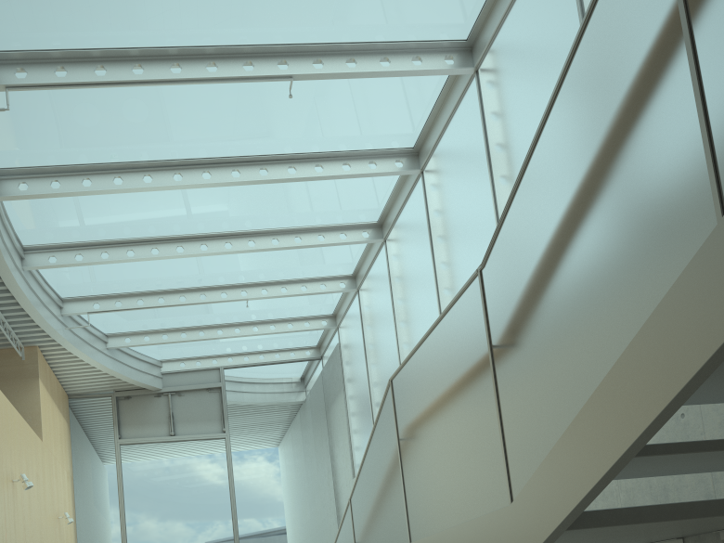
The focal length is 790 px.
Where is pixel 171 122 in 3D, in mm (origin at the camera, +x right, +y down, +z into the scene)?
(-1790, -1333, 8080)

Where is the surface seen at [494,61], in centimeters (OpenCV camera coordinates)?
(112, -169, 748)

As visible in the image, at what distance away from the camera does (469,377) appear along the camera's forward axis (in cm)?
353

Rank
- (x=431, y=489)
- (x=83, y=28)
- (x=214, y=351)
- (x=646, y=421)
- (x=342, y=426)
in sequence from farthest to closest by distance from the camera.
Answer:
1. (x=214, y=351)
2. (x=342, y=426)
3. (x=83, y=28)
4. (x=431, y=489)
5. (x=646, y=421)

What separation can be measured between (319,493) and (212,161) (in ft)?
24.9

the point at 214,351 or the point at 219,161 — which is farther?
the point at 214,351

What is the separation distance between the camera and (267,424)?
14724mm

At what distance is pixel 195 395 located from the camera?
14716 millimetres

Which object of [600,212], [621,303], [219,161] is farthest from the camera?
[219,161]

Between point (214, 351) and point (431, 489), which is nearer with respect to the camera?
point (431, 489)

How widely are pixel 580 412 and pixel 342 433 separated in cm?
1142

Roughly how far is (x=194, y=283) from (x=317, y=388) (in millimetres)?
4350

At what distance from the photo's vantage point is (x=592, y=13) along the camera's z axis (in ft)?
8.66

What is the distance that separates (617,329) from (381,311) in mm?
8787

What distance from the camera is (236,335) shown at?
13.5 m

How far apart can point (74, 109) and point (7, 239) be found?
7.45 feet

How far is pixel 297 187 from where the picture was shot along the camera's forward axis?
9703mm

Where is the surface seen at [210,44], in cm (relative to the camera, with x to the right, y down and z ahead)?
(-124, -177, 722)

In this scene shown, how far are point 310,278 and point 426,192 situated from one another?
11.5ft

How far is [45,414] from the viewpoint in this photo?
1141 centimetres

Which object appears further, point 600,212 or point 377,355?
point 377,355

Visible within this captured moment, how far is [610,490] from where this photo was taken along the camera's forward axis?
17.0 feet

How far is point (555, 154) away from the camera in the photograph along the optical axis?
2.83m
